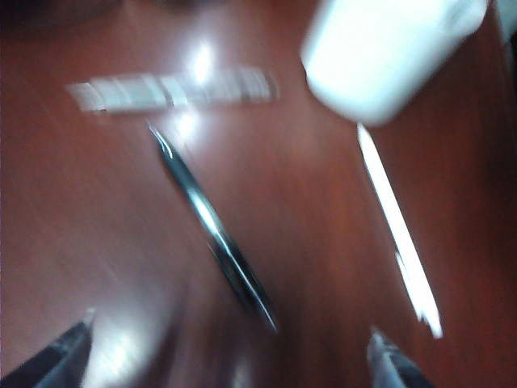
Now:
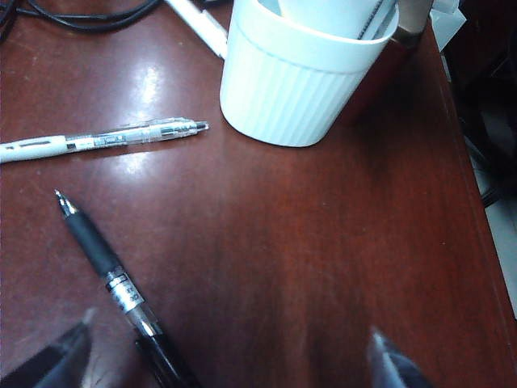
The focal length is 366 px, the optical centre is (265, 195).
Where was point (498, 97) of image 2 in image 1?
out of view
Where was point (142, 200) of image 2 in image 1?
[223, 150]
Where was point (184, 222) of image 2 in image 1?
[257, 172]
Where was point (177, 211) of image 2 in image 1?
[252, 162]
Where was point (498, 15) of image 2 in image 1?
out of view
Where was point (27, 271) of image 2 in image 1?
[133, 198]
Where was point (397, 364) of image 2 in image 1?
on the gripper
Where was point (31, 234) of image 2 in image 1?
[136, 169]
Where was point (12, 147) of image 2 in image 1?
[123, 98]
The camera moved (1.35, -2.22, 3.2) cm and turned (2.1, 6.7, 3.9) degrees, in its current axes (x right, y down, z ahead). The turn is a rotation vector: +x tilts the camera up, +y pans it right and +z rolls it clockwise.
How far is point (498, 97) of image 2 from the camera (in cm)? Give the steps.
Same point in image 1: out of view, so can't triangulate
Depth ≈ 144.5 cm
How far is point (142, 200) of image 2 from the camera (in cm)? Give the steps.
Same point in image 1: (223, 150)
Lens distortion: small
Corrected for the turn = (223, 150) rotated by (-2.1, -6.7, -3.9) degrees = (177, 167)
Parallax in x = 177 − 142 = 35 px
Pixels from centre = 177 − 265 = -88 px
Depth = (focal length × move right − pixels from centre × move ahead) ÷ parallax = (366 × 1.35 − (-88) × 3.2) ÷ 35 = (494.1 − (-281.6)) ÷ 35 = 775.7 ÷ 35 = 22.2 cm
